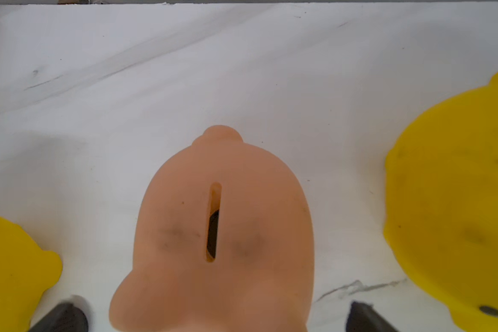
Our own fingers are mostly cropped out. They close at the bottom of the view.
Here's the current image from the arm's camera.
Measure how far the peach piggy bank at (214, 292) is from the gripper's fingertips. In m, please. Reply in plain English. The straight-line distance between the gripper tips and the peach piggy bank at (214, 292) is 0.022 m.
